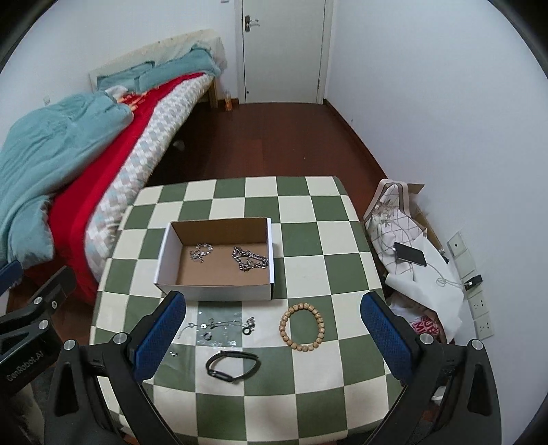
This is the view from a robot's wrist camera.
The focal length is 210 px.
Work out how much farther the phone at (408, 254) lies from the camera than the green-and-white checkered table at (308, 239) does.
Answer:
My estimate is 25.1 centimeters.
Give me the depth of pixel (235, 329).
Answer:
31.2 centimeters, roughly.
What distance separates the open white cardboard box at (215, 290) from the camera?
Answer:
It's 29.5 centimeters away.
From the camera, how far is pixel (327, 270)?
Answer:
Roughly 37.8 centimeters from the viewpoint.
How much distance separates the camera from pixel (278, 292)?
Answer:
Close to 35.3 centimeters.
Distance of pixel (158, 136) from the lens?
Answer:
Maybe 72.0 centimeters.
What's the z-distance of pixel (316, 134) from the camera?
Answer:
159.1 centimeters from the camera.
